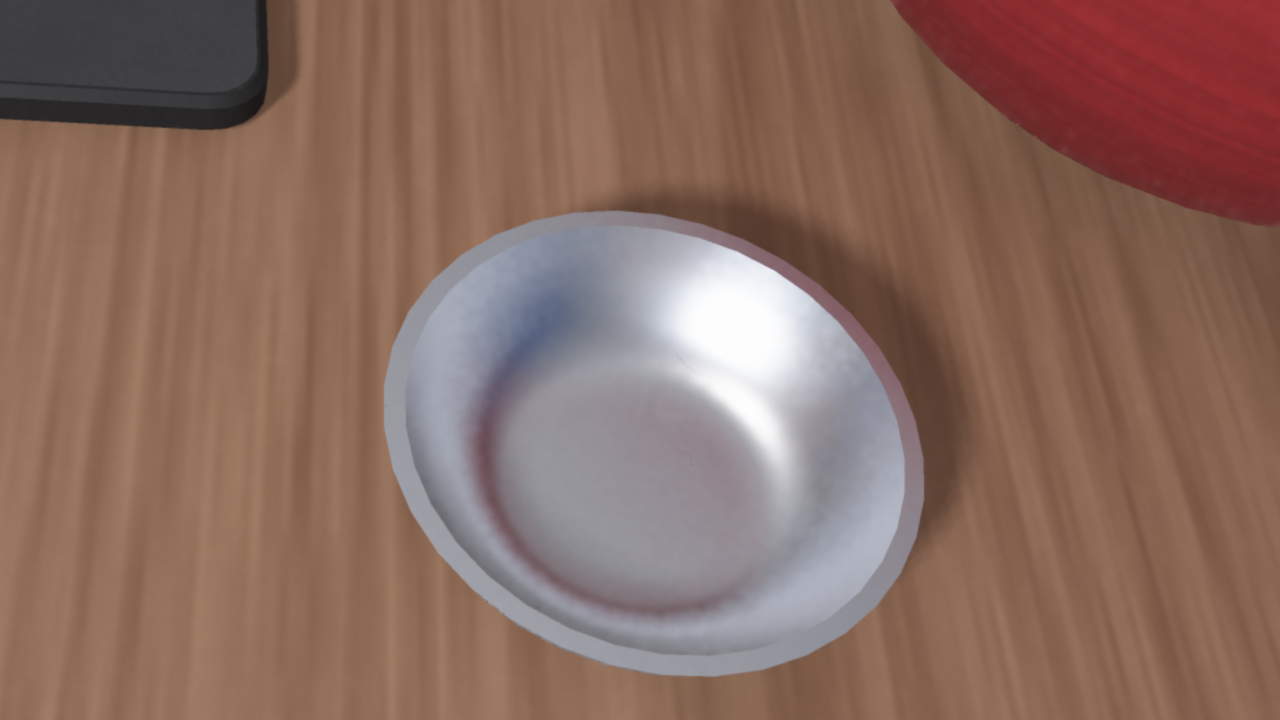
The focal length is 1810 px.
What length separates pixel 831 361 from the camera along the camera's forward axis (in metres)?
0.28

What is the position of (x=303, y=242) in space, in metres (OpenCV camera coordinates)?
(-0.054, -0.019, 0.289)

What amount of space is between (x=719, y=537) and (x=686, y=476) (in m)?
0.01

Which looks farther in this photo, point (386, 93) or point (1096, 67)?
point (386, 93)

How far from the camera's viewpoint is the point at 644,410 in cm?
28.0

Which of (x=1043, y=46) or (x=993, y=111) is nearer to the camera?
(x=1043, y=46)

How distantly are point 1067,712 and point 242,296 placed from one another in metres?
0.14

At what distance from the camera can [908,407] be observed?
27.1cm

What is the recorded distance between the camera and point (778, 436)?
28.1 centimetres

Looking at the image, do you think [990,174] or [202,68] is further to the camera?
[990,174]

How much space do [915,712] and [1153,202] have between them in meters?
0.13

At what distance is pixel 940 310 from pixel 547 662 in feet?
0.33

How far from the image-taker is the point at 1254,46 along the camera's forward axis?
254mm

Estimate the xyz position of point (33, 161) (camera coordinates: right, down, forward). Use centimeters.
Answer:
(-9.6, -3.1, 28.6)

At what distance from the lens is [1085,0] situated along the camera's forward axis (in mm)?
263

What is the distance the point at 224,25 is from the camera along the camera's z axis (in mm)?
302

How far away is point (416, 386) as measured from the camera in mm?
256

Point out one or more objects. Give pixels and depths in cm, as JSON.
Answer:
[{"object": "bowl", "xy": [653, 444], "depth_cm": 27.7}]
